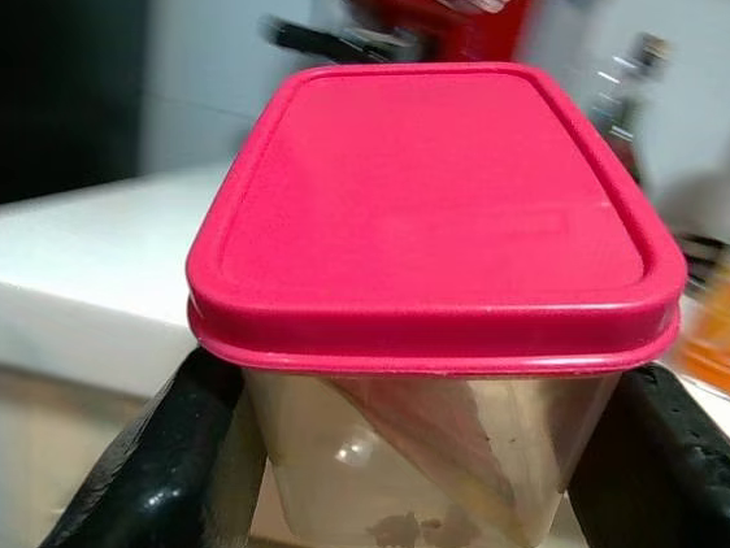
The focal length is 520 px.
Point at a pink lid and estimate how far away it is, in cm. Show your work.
Pixel: (415, 218)
Edge pixels: (205, 219), (657, 219)
Apparent span = 657 - 205 = 452 px
True span ~ 6.2 cm
Depth = focal length * true span / apparent span = 520 * 6.2 / 452 = 7.1 cm
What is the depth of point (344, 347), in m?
0.061
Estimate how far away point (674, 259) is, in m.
0.063
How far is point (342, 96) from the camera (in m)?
0.108
